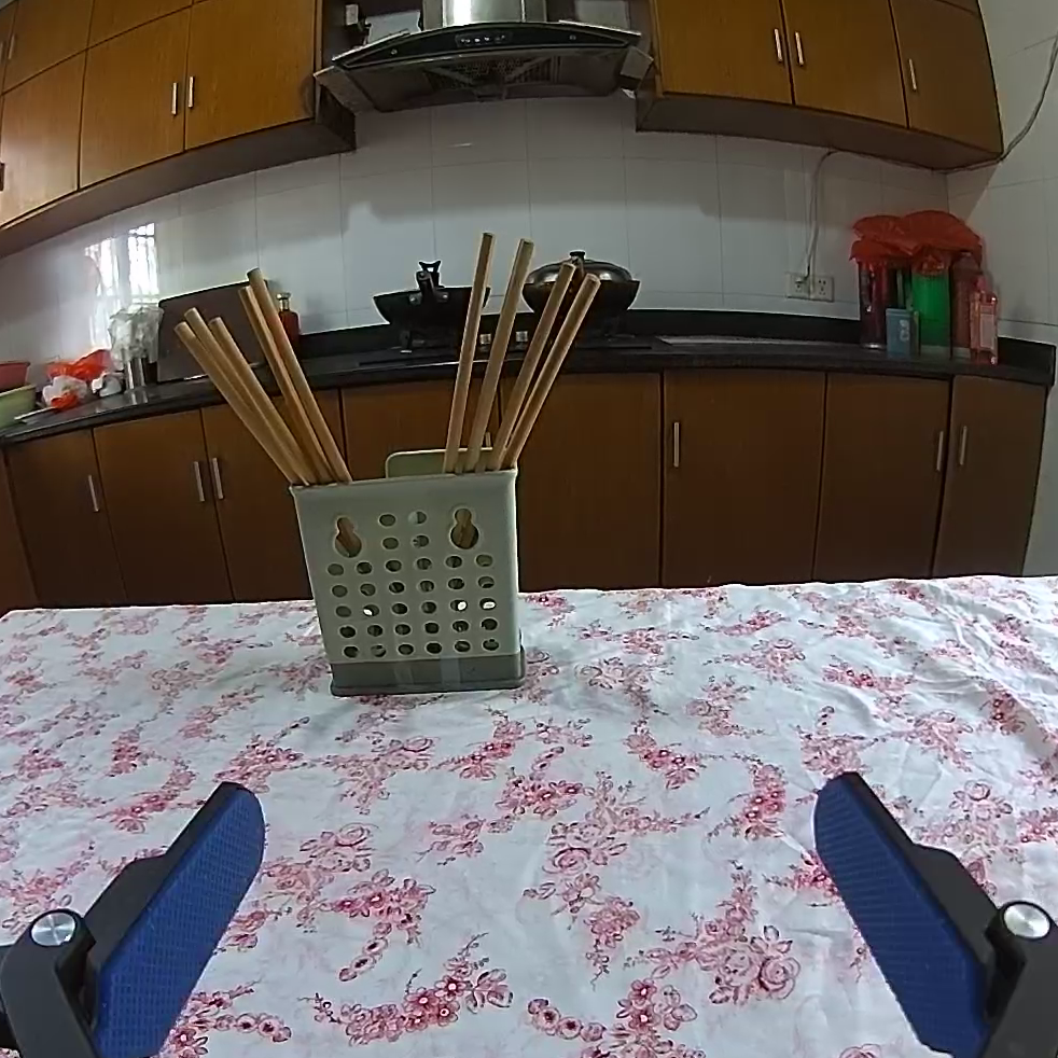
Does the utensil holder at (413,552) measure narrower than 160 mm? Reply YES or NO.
YES.

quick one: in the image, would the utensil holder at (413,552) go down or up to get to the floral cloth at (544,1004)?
Down.

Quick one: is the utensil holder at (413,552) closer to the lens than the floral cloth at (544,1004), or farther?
Farther.

